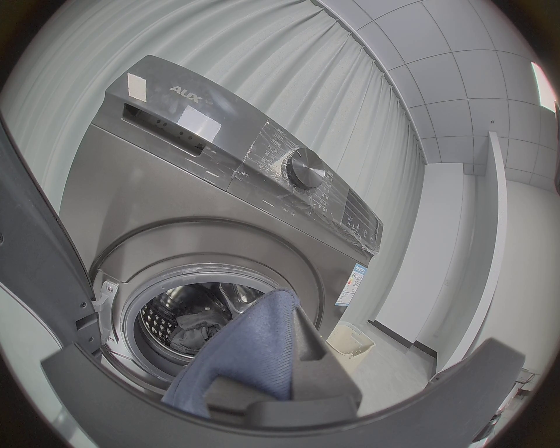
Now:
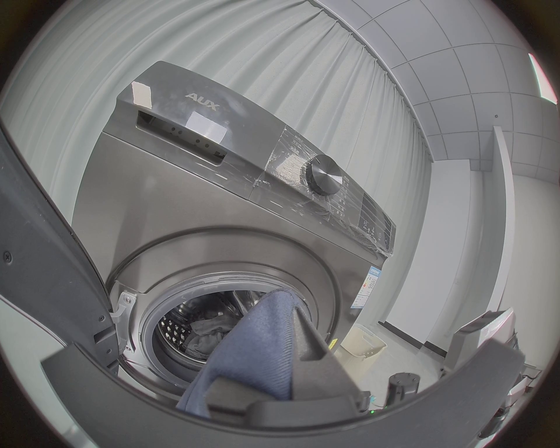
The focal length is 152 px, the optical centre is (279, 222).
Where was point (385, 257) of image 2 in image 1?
[371, 255]
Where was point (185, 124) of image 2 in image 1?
[169, 117]
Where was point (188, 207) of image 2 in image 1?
[167, 197]
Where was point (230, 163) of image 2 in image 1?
[209, 154]
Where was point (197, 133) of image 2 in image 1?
[181, 125]
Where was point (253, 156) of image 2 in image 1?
[232, 147]
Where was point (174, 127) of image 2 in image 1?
[159, 120]
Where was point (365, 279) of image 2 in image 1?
[350, 276]
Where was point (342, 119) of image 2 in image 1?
[336, 118]
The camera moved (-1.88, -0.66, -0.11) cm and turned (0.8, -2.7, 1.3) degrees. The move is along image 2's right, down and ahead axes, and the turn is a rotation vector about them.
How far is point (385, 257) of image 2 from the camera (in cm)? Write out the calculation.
Match in image 1: (371, 255)
Lens distortion: too large to triangulate
Estimated depth: about 33.1 cm
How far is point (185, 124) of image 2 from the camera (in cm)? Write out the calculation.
Match in image 1: (169, 117)
Lens distortion: too large to triangulate
Estimated depth: about 12.9 cm
